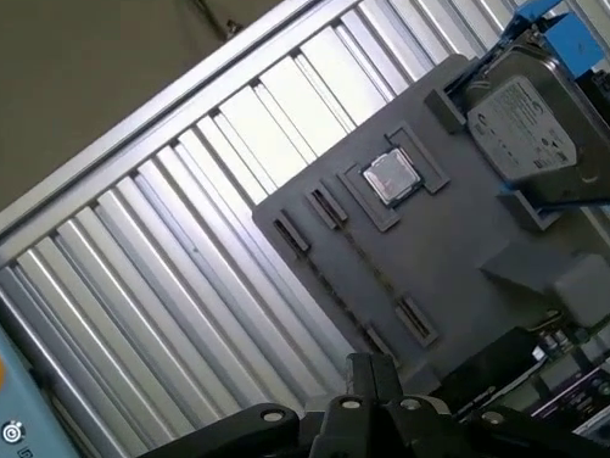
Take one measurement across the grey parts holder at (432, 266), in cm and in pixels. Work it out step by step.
Actual span ≈ 16.7 cm
Edge pixels: (329, 314), (502, 184)
Apparent span = √((502 − 329)² + (314 − 184)²) = 216 px
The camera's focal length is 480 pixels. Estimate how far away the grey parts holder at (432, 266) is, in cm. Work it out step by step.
Depth = focal length × actual span ÷ apparent span = 480 × 16.7 ÷ 216 = 37.1 cm
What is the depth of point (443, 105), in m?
0.335
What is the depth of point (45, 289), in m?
0.376
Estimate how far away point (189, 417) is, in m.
0.378
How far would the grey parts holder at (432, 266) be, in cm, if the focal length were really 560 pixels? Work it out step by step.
Depth = focal length × actual span ÷ apparent span = 560 × 16.7 ÷ 216 = 43.3 cm
